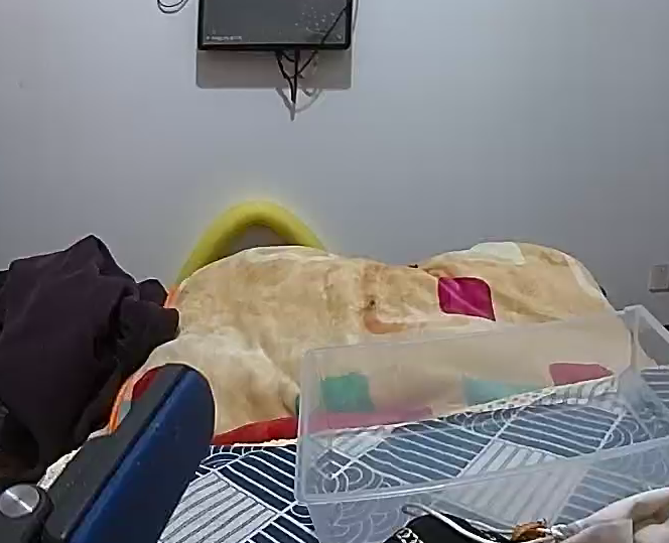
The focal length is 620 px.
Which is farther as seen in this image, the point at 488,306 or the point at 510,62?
the point at 510,62

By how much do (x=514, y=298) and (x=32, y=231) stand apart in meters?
1.376

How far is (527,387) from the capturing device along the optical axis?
17.87 inches

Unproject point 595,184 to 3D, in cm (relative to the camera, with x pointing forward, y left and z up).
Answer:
(173.0, -78.1, 25.4)

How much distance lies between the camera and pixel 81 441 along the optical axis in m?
0.728

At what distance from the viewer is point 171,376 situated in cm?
11.2

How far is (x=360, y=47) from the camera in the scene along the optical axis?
156.5cm

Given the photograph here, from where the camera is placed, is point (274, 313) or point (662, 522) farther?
point (274, 313)

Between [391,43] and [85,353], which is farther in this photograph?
[391,43]

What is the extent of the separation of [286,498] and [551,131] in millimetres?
1532

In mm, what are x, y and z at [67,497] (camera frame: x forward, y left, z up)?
(82, 41, -34)

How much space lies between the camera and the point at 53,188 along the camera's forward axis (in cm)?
162.0

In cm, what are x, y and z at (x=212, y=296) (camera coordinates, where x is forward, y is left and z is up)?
(93.3, 18.7, -4.0)

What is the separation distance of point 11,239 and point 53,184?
0.221 m

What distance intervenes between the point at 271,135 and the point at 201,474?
1.296 meters

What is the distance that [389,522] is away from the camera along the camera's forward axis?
0.997 ft

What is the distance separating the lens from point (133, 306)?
32.41 inches

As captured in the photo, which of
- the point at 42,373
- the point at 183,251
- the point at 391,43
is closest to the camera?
the point at 42,373

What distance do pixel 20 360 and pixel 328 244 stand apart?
3.606ft

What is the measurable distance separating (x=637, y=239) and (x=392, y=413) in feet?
5.351

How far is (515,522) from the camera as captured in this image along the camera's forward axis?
305 millimetres

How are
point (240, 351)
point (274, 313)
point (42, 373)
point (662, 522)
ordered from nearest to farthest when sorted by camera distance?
1. point (662, 522)
2. point (42, 373)
3. point (240, 351)
4. point (274, 313)

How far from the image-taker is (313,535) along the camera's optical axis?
0.362m
